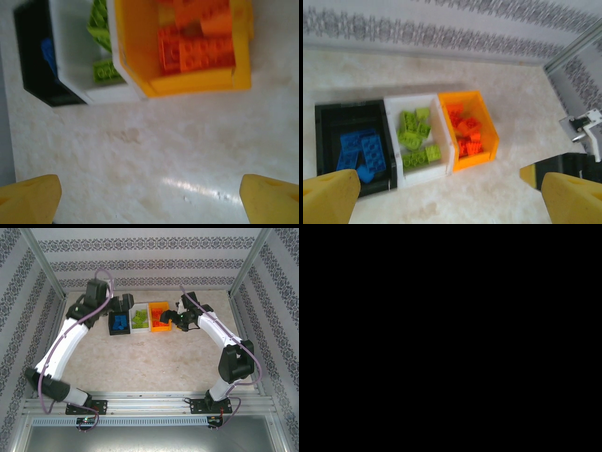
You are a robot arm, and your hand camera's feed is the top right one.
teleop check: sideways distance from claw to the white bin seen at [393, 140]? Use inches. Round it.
4in left to line up with the white bin seen at [393, 140].
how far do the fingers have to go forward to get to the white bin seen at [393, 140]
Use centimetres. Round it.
Roughly 22cm.
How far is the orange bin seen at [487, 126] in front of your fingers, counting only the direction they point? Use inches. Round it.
13in from the fingertips.
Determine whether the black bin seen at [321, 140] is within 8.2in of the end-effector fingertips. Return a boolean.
False
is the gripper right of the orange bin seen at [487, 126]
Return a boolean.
False
